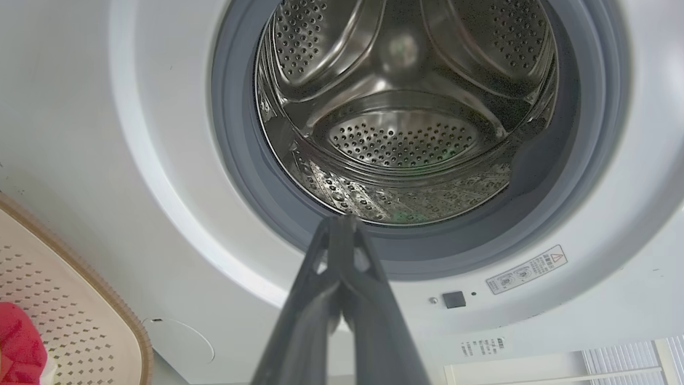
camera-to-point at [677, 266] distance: 31.7 centimeters
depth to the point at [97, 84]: 31.8 centimeters
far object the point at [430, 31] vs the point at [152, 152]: The point at [430, 31]
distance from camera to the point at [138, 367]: 40.2 centimeters
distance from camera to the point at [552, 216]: 33.1 centimeters
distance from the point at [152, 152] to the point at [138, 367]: 24.6 centimeters
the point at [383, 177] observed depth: 77.4 centimeters
